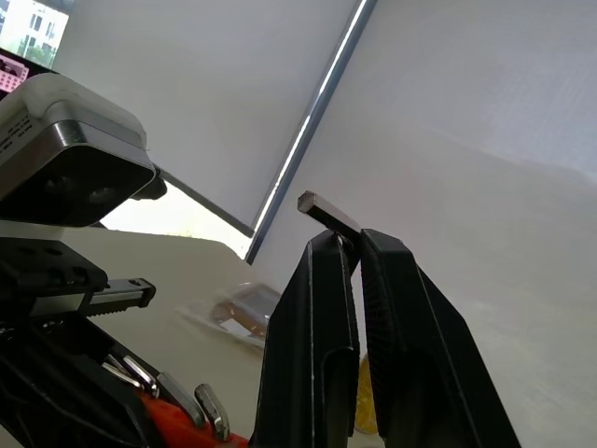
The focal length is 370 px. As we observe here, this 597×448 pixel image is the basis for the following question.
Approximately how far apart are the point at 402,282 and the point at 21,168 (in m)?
0.110

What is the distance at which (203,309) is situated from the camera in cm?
54.8

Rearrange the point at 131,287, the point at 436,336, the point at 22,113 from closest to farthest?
the point at 436,336, the point at 22,113, the point at 131,287

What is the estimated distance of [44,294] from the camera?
4.76 inches

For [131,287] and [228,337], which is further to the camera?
[228,337]

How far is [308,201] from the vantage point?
0.297 feet

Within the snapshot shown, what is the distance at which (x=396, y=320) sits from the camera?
0.064m

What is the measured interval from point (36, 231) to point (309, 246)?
0.109 metres

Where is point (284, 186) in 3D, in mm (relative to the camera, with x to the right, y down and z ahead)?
(-27, -95, 1034)

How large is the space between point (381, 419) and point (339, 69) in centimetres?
99.6

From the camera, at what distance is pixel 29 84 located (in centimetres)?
10.9

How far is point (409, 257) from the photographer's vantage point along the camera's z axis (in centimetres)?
7.8

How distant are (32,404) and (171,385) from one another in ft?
0.133

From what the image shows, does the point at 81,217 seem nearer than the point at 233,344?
Yes

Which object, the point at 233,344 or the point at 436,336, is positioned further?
the point at 233,344

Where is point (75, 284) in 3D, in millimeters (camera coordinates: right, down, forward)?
(-79, 23, 132)

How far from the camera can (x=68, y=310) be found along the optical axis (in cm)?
13.5

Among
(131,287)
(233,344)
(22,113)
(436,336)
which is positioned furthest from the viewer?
(233,344)

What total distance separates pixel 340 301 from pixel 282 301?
0.040 feet

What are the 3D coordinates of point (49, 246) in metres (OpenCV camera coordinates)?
(-0.092, 0.010, 0.137)

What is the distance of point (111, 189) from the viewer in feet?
0.429

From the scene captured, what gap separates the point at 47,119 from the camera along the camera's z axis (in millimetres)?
106

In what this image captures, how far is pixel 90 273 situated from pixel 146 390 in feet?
0.163
